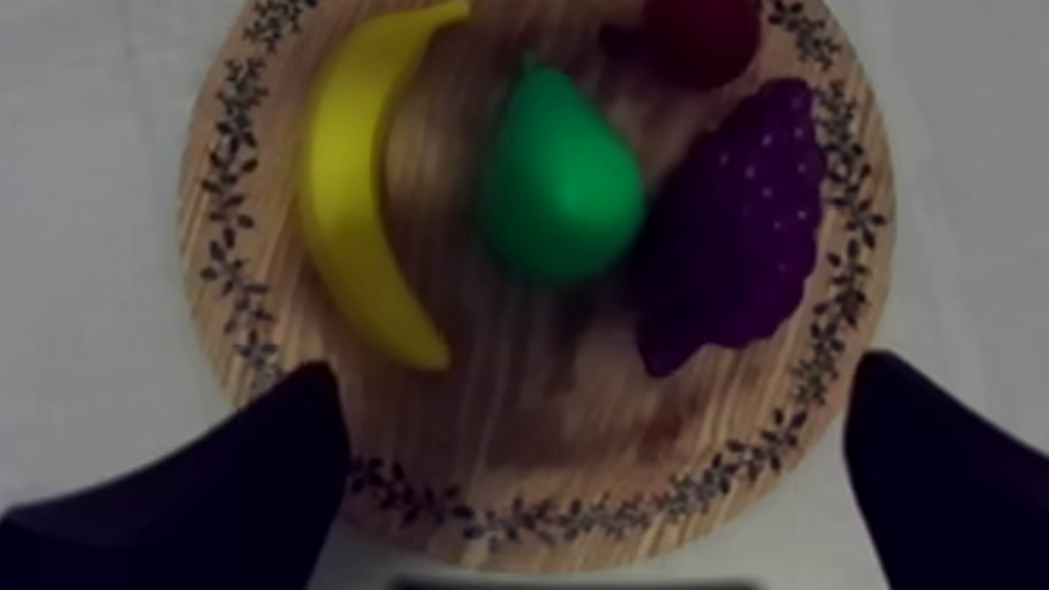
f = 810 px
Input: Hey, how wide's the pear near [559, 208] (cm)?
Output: Roughly 5.9 centimetres
